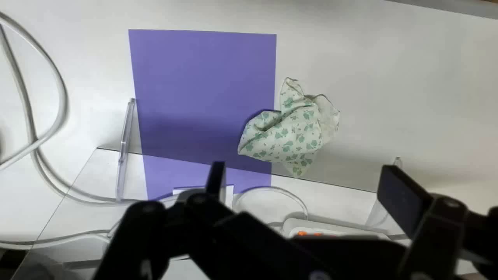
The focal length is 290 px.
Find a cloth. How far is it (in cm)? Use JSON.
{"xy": [286, 133], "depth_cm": 54.5}
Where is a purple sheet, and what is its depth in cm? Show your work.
Location: (204, 71)
Edge pixels: (199, 178), (202, 31)
Apparent span = sqrt((202 - 199)^2 + (178 - 31)^2) = 147 px
Real span ≈ 28.3 cm
Depth = focal length * real span / apparent span = 290 * 28.3 / 147 = 55.8 cm
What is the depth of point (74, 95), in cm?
48.2
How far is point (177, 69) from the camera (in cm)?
50.8
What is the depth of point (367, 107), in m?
0.628
